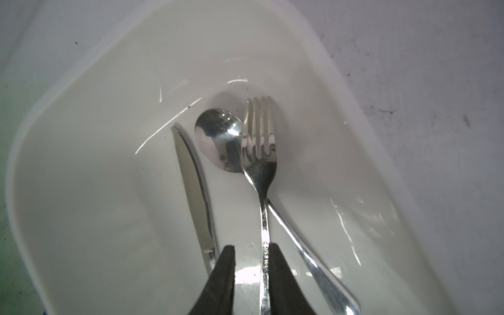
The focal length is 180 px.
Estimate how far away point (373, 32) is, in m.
0.112
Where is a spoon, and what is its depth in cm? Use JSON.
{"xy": [218, 128], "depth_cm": 12.0}
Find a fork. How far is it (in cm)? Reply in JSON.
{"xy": [258, 155], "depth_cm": 11.4}
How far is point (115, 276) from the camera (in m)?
0.120
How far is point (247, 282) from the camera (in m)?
0.134
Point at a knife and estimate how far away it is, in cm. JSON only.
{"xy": [188, 162], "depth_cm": 13.5}
